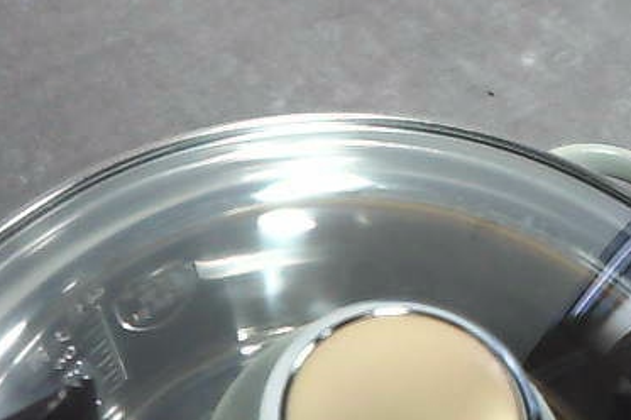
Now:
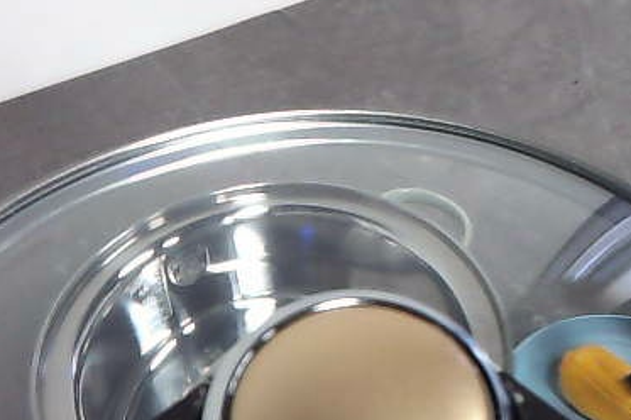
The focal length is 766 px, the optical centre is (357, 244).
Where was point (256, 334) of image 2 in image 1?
moved
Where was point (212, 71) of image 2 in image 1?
out of view
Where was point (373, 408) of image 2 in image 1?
moved
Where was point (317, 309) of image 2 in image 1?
moved
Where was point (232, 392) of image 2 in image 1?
moved
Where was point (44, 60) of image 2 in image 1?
out of view
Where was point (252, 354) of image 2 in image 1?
moved
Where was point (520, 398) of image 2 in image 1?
on the gripper
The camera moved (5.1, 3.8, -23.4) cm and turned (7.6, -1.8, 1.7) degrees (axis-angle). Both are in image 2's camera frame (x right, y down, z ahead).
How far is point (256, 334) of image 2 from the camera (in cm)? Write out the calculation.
Match in image 1: it moved, so can't triangulate
Estimated depth ≈ 11.4 cm
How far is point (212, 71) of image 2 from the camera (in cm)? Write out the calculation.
Match in image 1: out of view, so can't triangulate
Estimated depth ≈ 77.8 cm
